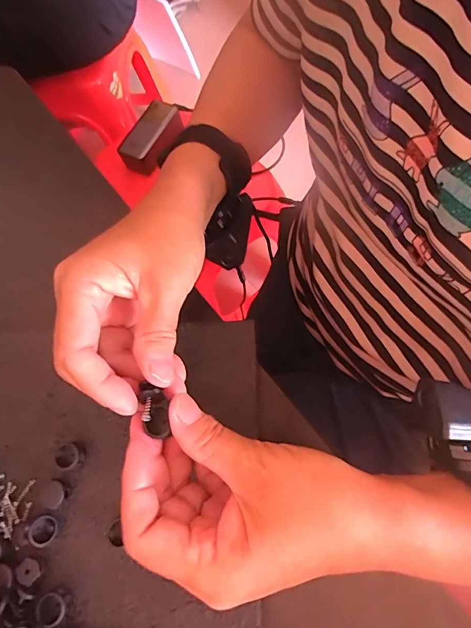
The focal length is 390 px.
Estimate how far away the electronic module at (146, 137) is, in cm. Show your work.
Edge pixels: (175, 104), (129, 169)
Actual size ≈ 14.0 cm
Size in pixels = √((175 − 129)² + (169 − 104)²) = 80 px
Distance = focal length × actual size / size in pixels = 390 × 14.0 / 80 = 68.2 cm
